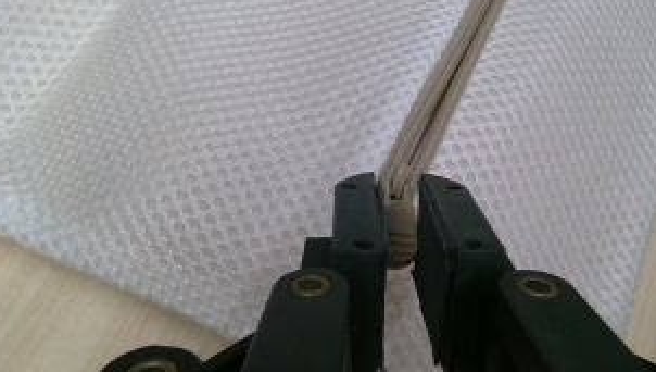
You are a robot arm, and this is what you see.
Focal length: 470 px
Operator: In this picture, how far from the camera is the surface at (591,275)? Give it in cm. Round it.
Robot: approx. 14 cm
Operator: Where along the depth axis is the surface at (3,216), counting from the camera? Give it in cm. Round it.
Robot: approx. 14 cm
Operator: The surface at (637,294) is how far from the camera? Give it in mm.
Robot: approx. 142 mm
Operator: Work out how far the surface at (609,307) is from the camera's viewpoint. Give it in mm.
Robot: approx. 139 mm
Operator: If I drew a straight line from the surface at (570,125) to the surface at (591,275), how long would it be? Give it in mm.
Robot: approx. 54 mm
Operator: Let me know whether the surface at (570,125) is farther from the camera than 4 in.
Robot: yep
